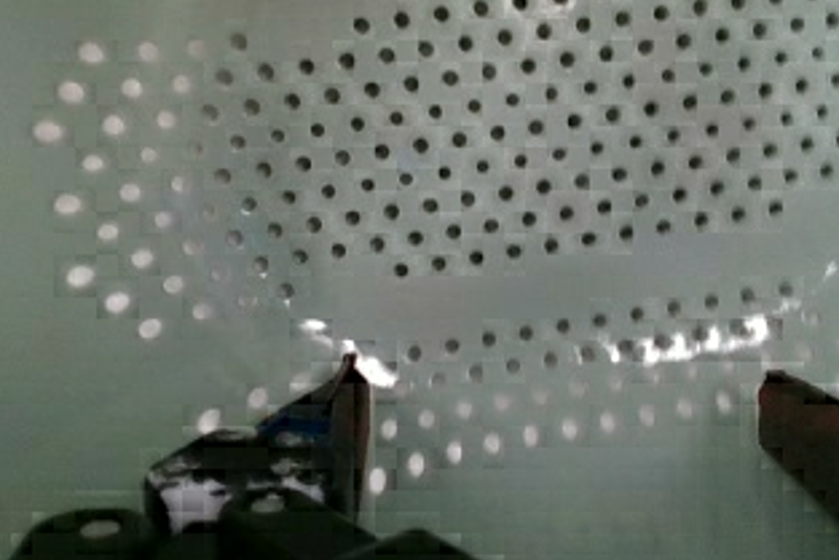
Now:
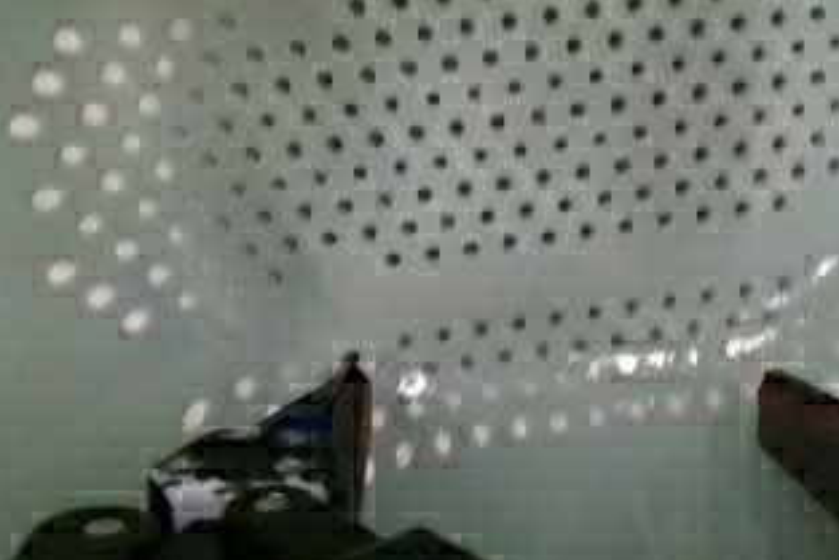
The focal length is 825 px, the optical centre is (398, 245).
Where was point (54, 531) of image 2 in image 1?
on the gripper
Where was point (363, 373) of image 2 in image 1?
moved
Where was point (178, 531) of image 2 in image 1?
on the gripper
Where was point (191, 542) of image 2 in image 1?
on the gripper
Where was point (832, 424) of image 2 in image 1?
on the gripper
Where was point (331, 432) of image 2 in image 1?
on the gripper
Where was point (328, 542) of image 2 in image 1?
on the gripper
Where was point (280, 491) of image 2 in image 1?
on the gripper
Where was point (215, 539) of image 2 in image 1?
on the gripper
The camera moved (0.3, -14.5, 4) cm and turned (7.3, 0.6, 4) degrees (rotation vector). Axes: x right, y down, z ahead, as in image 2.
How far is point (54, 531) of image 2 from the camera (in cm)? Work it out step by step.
Match in image 1: it moves with the camera, so can't triangulate
Depth ~ 9.8 cm
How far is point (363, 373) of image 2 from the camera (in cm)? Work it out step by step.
Match in image 1: it moved, so can't triangulate
Depth ~ 16.1 cm
